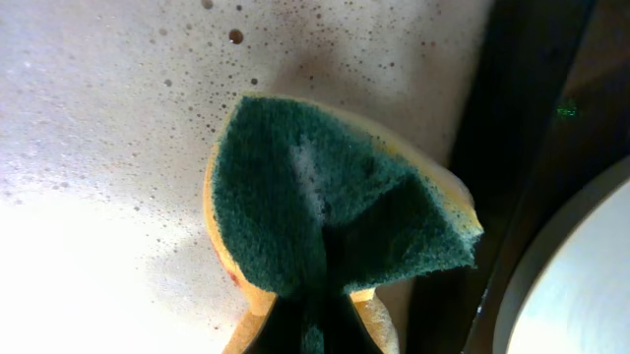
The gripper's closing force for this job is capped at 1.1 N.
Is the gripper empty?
No, it is gripping a sponge.
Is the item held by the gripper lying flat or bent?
It is bent, squeezed into a fold by the gripper.
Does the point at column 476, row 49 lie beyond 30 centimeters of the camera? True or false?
false
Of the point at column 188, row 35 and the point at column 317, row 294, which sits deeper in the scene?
point at column 188, row 35
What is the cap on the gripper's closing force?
1.1 N
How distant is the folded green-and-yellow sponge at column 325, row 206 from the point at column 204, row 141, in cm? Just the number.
5.0
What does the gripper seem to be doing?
Gripping a sponge, perhaps to wipe the speckled surface
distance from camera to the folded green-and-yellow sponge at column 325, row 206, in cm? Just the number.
9.5
